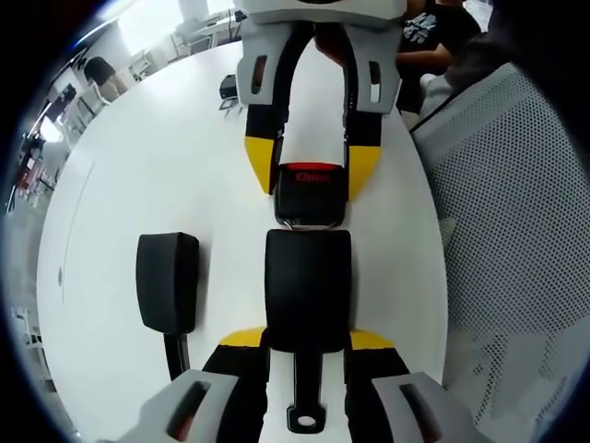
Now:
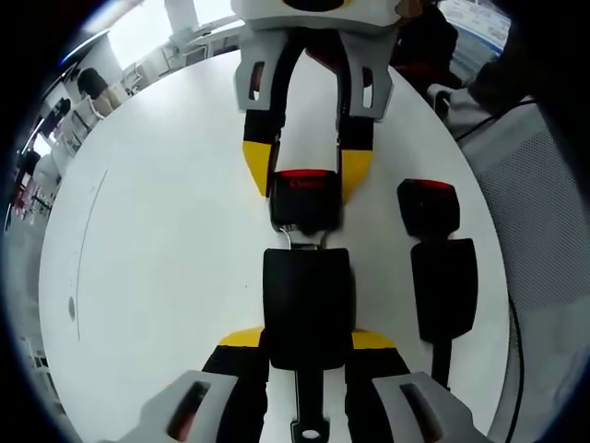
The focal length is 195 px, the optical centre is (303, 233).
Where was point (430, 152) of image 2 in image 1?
hidden
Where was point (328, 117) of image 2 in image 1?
hidden
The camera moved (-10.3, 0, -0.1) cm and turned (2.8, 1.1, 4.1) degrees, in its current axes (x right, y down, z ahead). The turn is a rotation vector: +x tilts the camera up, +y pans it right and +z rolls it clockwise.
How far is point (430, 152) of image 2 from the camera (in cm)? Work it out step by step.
Same point in image 1: hidden, so can't triangulate
Depth: about 17.7 cm
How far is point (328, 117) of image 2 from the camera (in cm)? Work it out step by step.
Same point in image 1: hidden, so can't triangulate
Depth: about 19.5 cm
